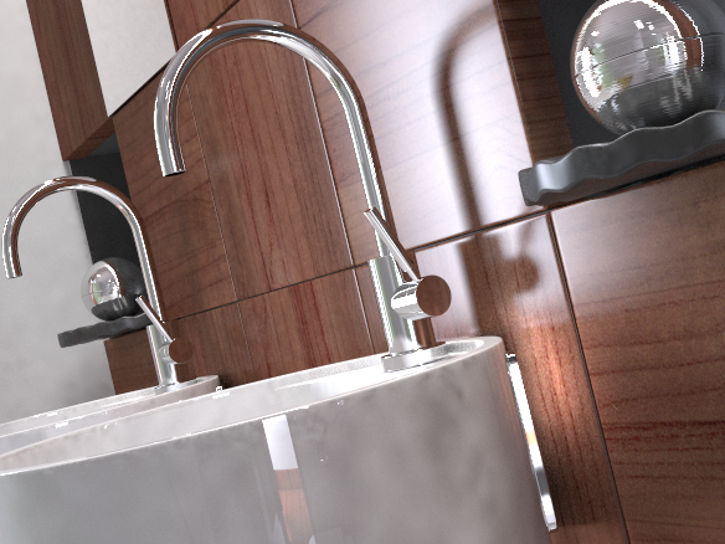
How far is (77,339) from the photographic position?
5.56ft

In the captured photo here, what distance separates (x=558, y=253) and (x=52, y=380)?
126cm

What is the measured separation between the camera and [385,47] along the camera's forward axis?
97 cm

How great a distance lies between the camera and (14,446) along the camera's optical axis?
1.21 metres

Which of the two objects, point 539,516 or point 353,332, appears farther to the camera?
point 353,332

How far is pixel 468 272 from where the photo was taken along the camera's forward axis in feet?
3.04

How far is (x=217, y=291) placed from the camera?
1.43m

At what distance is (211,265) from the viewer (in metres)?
1.43

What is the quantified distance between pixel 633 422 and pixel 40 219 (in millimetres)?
1357

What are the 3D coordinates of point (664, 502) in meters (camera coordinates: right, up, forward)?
(0.21, -0.16, 0.77)

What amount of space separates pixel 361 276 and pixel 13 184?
3.30 ft

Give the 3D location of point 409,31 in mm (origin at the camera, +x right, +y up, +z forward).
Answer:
(40, 205, 935)

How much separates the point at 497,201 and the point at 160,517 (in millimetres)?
372

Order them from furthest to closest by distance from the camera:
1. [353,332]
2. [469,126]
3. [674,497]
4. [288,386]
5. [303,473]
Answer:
[353,332] > [288,386] > [469,126] > [674,497] > [303,473]

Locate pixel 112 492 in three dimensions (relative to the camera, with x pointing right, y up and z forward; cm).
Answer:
(-15, -13, 66)

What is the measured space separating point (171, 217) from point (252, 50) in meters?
0.39

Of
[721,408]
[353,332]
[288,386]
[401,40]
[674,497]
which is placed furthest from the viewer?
[353,332]

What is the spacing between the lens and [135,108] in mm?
1559

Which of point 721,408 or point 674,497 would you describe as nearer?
point 721,408

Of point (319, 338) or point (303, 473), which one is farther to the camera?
point (319, 338)

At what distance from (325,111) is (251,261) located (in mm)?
287

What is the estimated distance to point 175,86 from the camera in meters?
0.86

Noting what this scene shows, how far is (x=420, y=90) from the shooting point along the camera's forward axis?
0.94m
